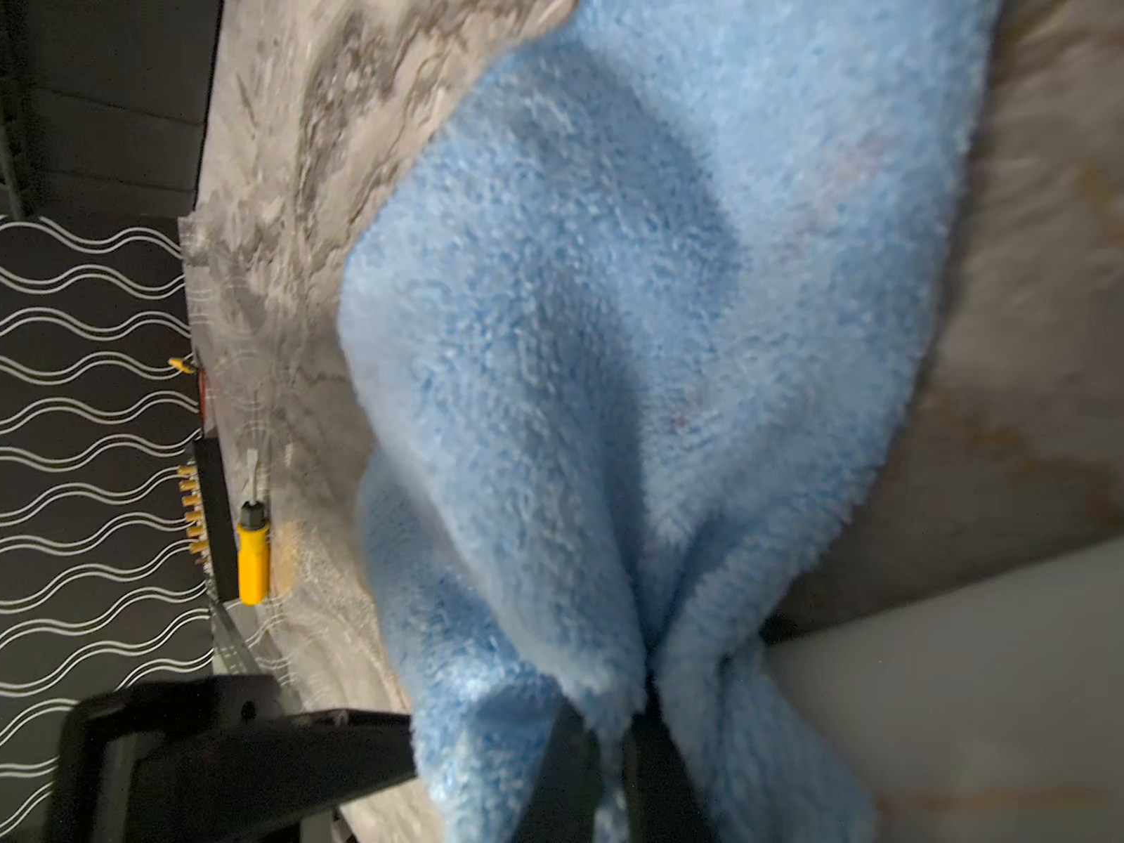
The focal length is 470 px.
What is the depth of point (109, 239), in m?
0.50
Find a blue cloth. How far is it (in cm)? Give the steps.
Position in the image: (694, 171)
Opposite edges: (350, 364), (887, 444)
Size in pixels = √((887 - 350)² + (444 - 364)²) = 543 px
Physical size ≈ 10.0 cm
Distance = focal length · physical size / size in pixels = 470 · 10.0 / 543 = 8.7 cm
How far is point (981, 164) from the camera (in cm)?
6.1
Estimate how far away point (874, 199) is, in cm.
6.6
